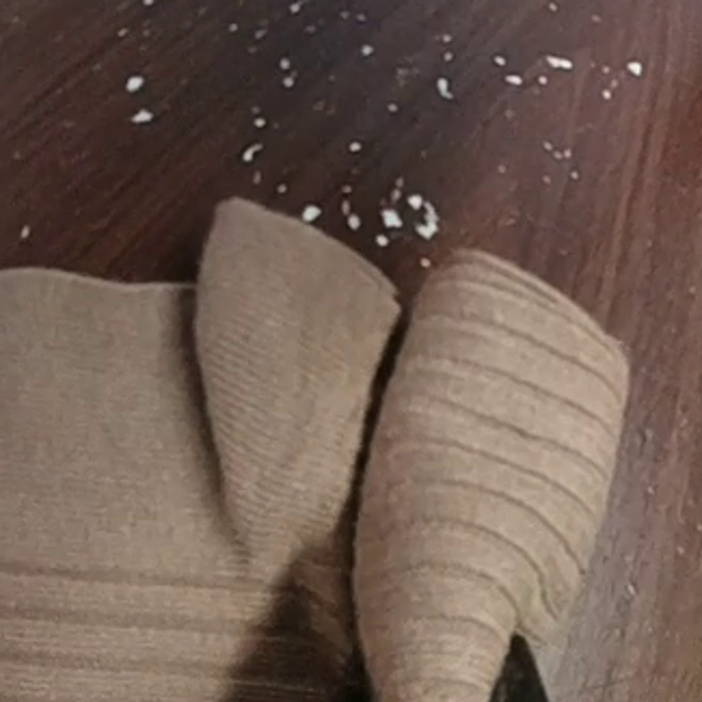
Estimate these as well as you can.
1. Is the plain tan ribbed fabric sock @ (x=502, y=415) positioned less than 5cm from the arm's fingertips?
yep
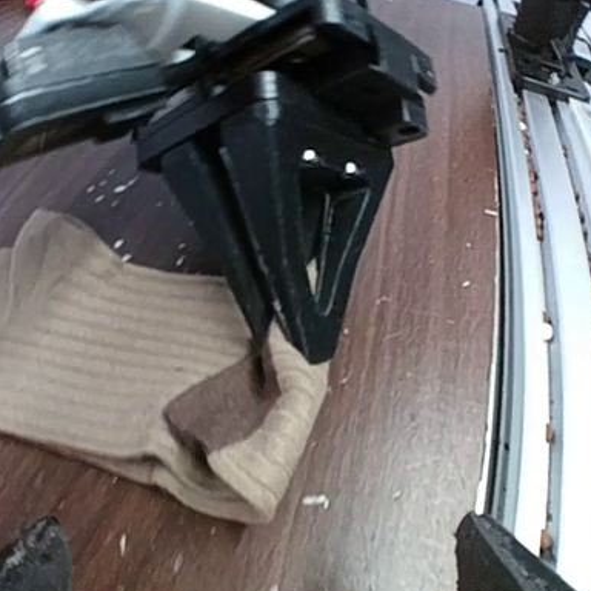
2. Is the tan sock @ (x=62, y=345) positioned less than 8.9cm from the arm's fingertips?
nope
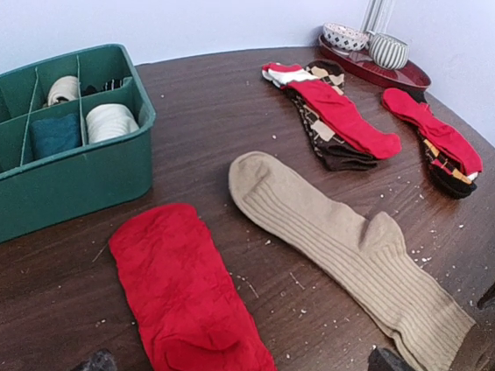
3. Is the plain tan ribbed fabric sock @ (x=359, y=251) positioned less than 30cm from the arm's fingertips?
yep
